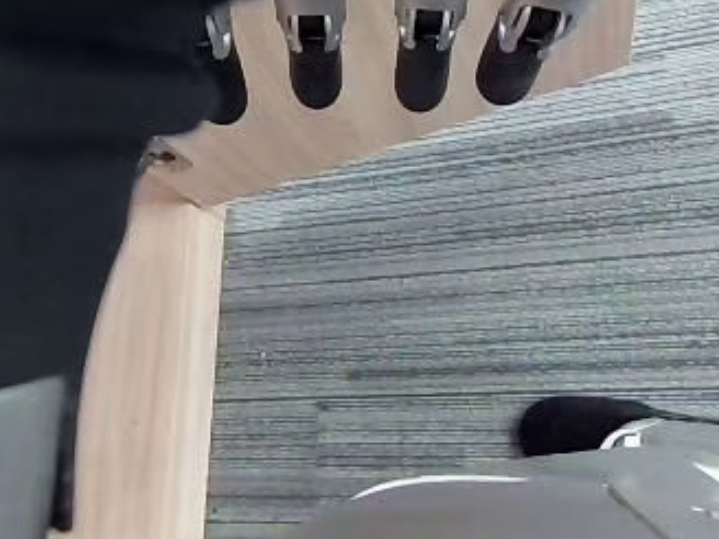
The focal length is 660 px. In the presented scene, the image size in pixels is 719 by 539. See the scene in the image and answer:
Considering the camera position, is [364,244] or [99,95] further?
[364,244]

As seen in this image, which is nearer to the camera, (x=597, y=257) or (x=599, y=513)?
(x=599, y=513)

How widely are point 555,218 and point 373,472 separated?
296 millimetres

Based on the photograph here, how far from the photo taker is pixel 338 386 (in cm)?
65.5

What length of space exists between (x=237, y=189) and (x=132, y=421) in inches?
10.19

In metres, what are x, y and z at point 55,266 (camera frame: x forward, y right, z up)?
(0.082, -0.039, 0.000)

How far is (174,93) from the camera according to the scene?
3.15 inches

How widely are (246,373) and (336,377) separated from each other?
99mm

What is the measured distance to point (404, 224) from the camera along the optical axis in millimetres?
679

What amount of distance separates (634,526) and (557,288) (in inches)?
19.20

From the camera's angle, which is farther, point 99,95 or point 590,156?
point 590,156

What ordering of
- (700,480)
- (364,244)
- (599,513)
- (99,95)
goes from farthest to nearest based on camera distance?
(364,244) > (700,480) > (599,513) > (99,95)

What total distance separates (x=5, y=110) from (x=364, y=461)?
23.47 inches

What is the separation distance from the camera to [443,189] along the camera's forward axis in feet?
2.220

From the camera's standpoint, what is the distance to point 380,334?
0.656 metres

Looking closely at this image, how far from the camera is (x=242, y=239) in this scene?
726 millimetres

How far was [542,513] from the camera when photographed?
142mm

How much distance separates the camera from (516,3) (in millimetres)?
166

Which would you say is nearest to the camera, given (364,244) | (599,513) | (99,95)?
(99,95)

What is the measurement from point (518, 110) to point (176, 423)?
464mm

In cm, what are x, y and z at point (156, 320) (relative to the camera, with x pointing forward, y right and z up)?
(67.2, -20.9, -5.2)

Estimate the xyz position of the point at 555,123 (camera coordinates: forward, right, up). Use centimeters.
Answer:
(66.0, 19.3, 14.6)

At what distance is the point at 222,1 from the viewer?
0.259 feet
